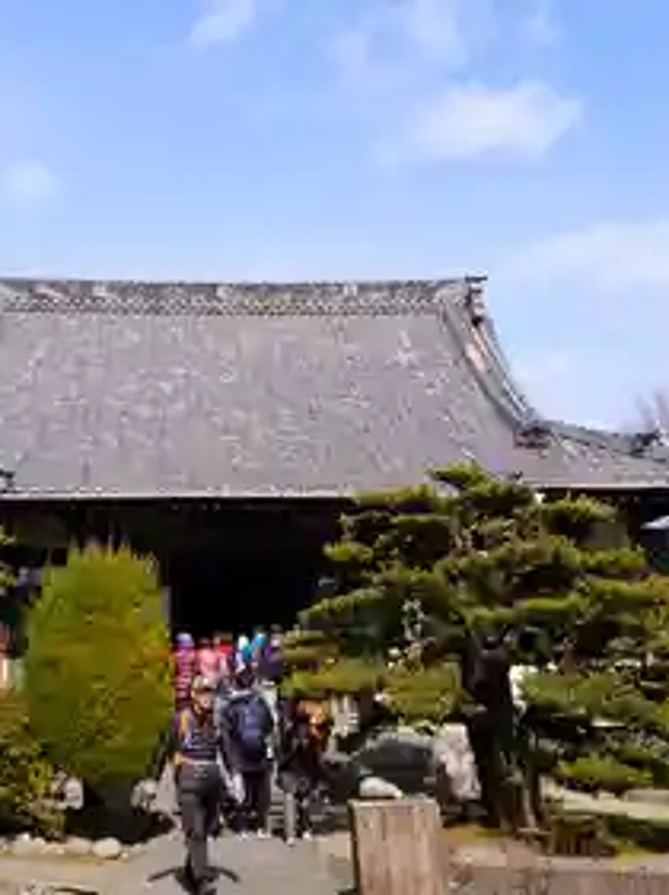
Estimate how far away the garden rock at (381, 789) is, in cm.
1013.3
